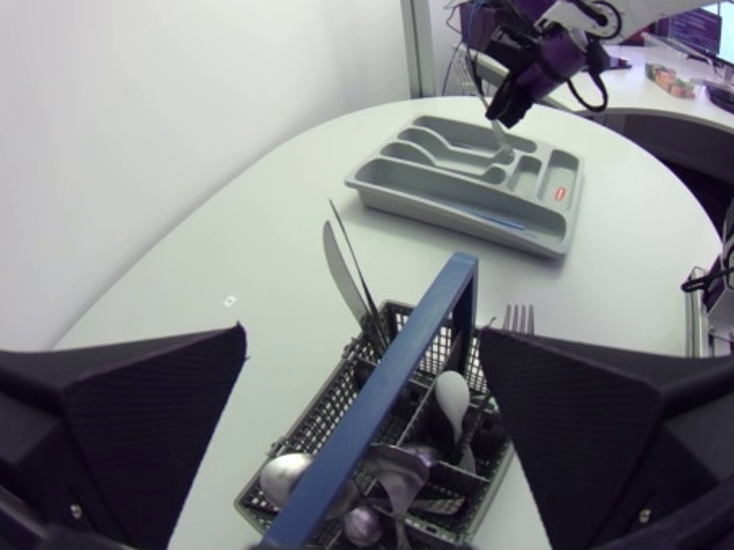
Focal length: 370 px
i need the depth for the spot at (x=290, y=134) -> 89.1 centimeters
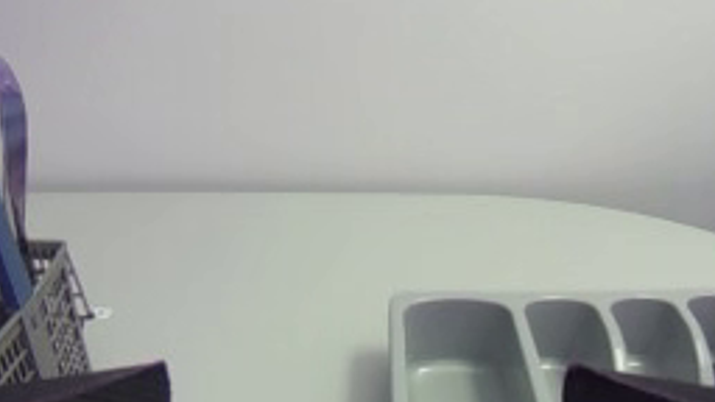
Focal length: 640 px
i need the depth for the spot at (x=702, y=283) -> 55.5 centimeters
